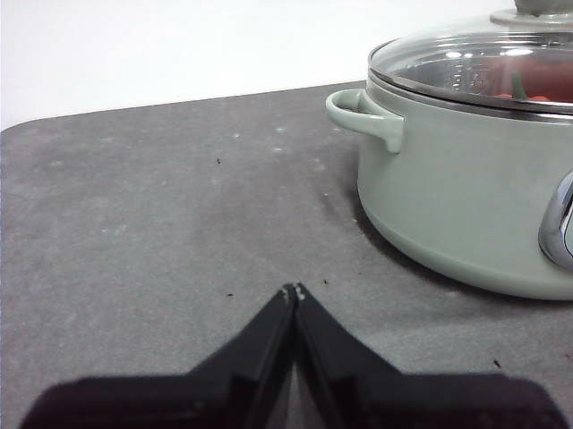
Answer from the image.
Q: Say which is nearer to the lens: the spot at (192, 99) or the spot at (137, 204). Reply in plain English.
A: That would be the spot at (137, 204).
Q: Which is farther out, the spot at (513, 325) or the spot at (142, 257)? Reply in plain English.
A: The spot at (142, 257), I'd say.
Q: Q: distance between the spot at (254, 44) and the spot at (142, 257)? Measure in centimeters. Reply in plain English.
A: I get 50.5 cm.
